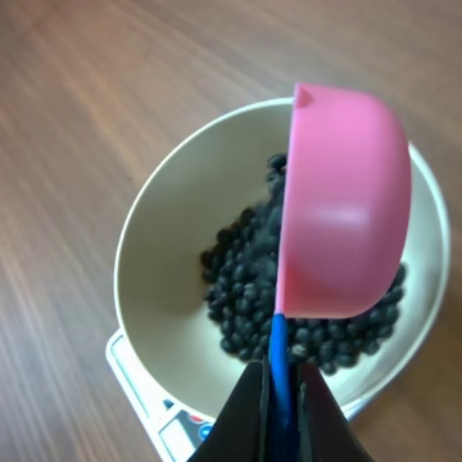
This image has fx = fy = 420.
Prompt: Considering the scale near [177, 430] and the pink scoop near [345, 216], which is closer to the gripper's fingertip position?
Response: pink scoop

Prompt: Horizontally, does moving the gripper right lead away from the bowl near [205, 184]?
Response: yes

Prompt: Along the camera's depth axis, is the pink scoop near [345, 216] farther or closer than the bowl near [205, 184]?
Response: closer

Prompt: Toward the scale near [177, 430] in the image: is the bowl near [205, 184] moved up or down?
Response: down

